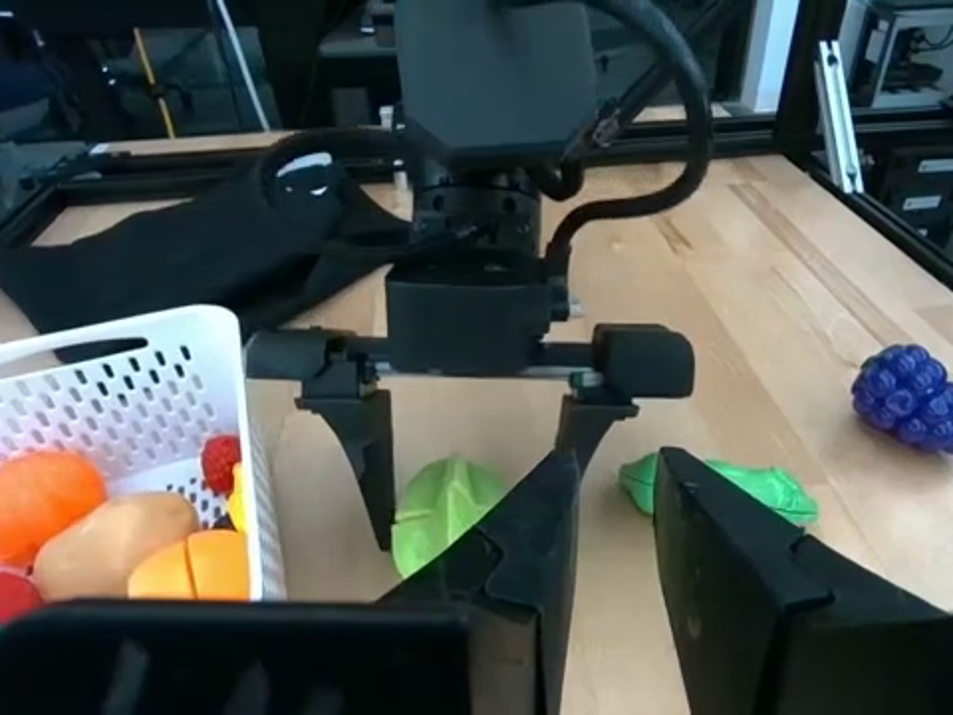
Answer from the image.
### If the orange ball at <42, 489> were pushed a little toward the left edge of the frame, would it get farther from the centre?
Yes.

### If you listed the objects in the order a Hebrew reader scans a line, which comes last, the orange ball or the strawberry at <219, 457>?
The orange ball.

### If the gripper moved right, as seen from its wrist camera, would that carry it toward the strawberry at <219, 457>?
No.

